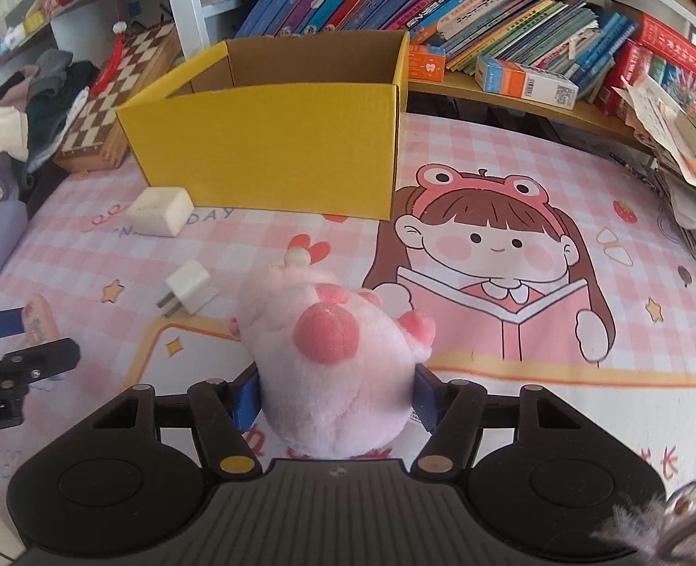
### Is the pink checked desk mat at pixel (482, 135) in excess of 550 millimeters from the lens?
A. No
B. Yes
A. No

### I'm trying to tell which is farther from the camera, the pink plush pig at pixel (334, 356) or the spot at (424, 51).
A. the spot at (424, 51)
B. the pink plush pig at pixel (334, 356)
A. the spot at (424, 51)

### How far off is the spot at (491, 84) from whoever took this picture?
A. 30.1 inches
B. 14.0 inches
B. 14.0 inches

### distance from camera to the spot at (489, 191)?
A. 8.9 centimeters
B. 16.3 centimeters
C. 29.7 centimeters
C. 29.7 centimeters

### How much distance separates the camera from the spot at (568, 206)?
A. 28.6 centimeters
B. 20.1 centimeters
A. 28.6 centimeters

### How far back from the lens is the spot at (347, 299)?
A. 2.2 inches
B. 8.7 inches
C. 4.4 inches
C. 4.4 inches

